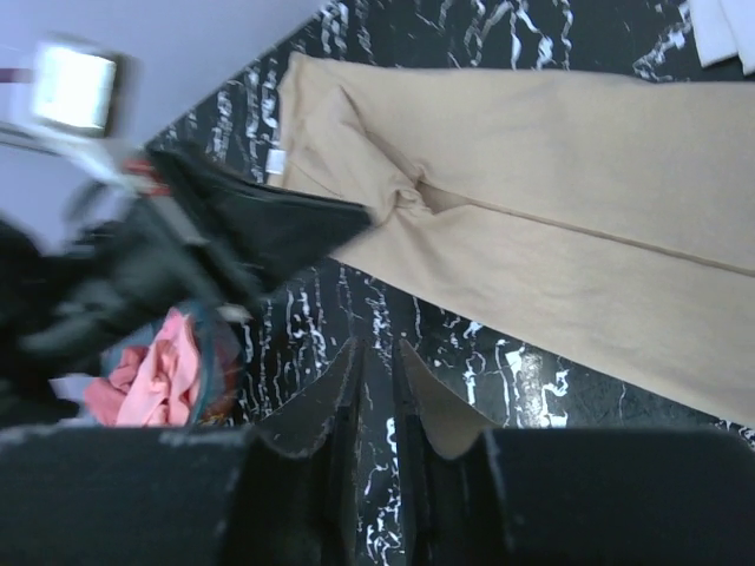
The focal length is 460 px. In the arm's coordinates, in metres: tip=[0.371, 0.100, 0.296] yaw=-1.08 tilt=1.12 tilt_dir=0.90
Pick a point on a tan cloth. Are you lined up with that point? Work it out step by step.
Tan cloth: at (570, 211)
Where the gripper would land if lowered straight down: (602, 340)
Error right in the picture ≈ -0.019 m
Error up in the picture ≈ 0.105 m
Picture right, in the arm's axes = (cos(yaw), sin(yaw)) = (cos(-1.08), sin(-1.08)) = (0.471, -0.882)
Picture up, in the arm's axes = (-sin(yaw), cos(yaw)) = (0.882, 0.471)
Move = error right * picture right + error up * picture up = -0.019 * (0.471, -0.882) + 0.105 * (0.882, 0.471) = (0.084, 0.066) m
Target = tip + move = (0.371, 0.100) + (0.084, 0.066) = (0.455, 0.166) m
Length of the move = sqrt(0.084^2 + 0.066^2) = 0.107 m
Lined up (within 0.02 m)? 0.107 >= 0.02, so no
